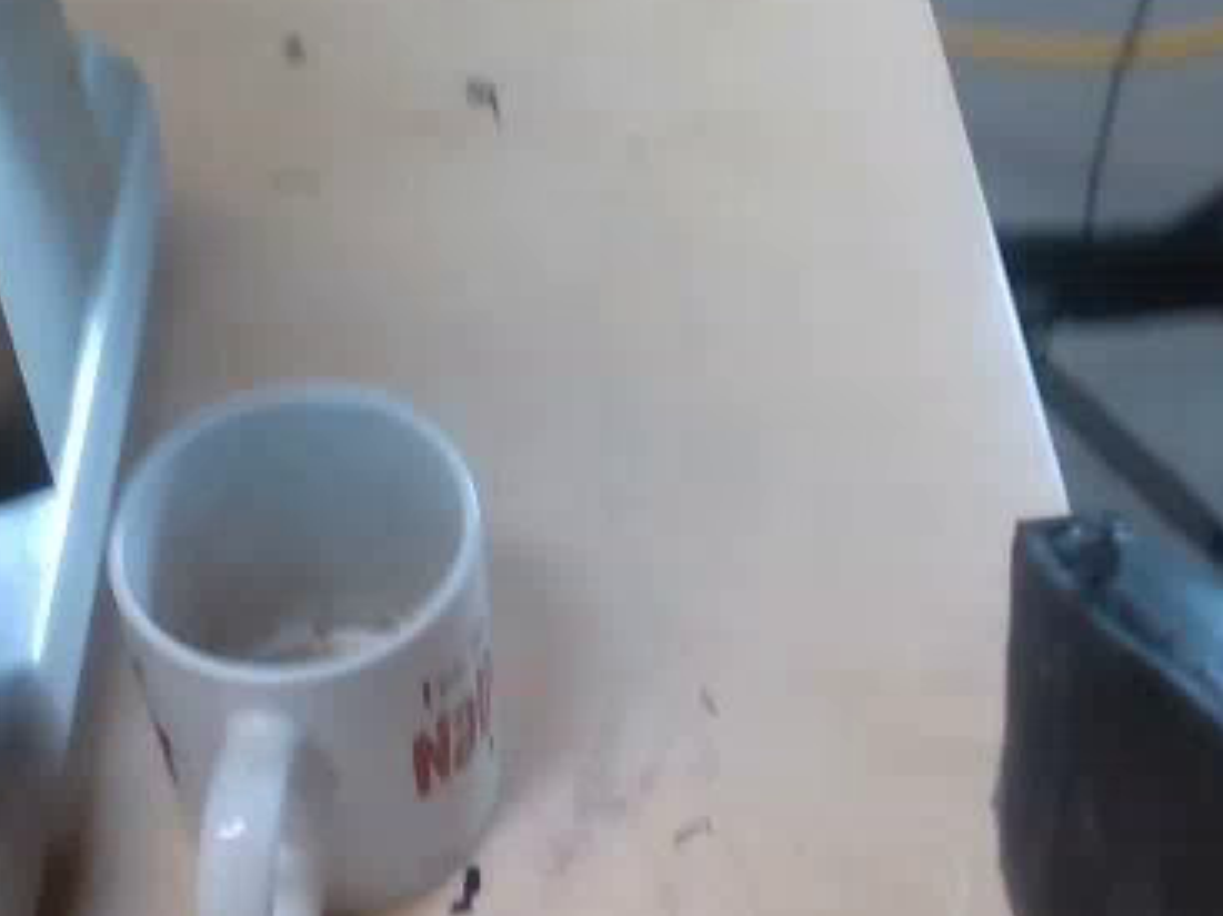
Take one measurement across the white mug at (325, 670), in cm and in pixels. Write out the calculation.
Physical span ≈ 12.1 cm
Edge pixels: (258, 395), (383, 903)
Span in pixels = sqrt((383 - 258)^2 + (903 - 395)^2) = 523 px
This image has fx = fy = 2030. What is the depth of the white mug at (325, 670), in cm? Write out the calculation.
Distance = focal length * physical span / span in pixels = 2030 * 12.1 / 523 = 47.0 cm
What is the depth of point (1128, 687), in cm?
9.5
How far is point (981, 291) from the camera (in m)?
0.614
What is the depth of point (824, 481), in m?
0.565
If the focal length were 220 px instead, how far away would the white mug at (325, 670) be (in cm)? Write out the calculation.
Distance = focal length * physical span / span in pixels = 220 * 12.1 / 523 = 5.1 cm
